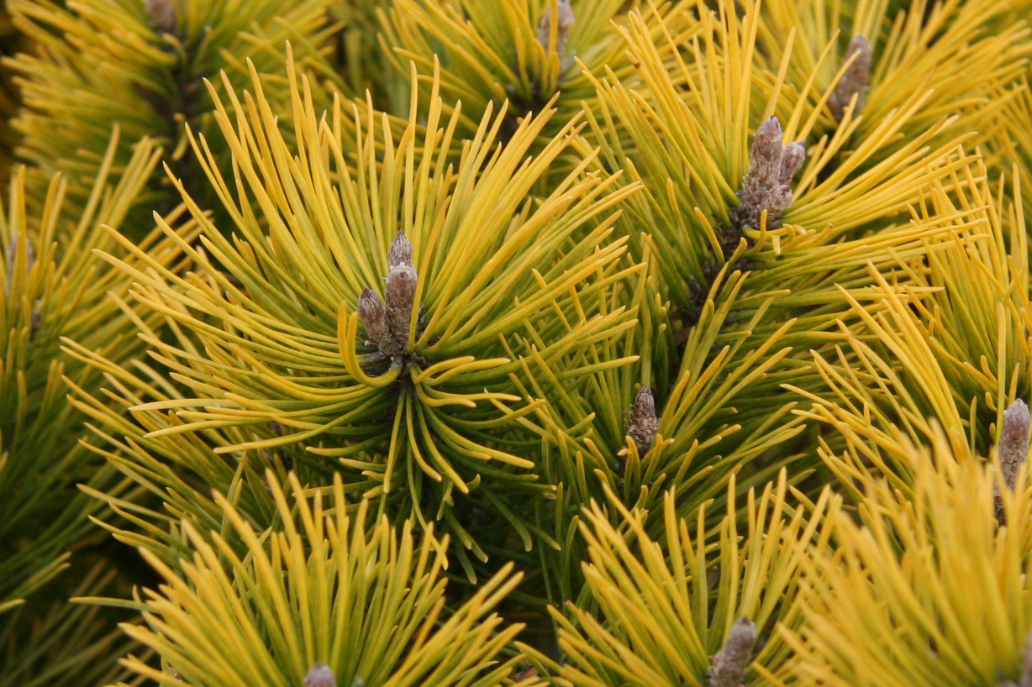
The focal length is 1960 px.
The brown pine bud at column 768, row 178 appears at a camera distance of 32 cm.
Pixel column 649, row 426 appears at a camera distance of 33 cm.
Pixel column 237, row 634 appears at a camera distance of 29 cm.
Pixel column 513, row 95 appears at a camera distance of 37 cm.
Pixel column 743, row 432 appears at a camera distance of 34 cm.
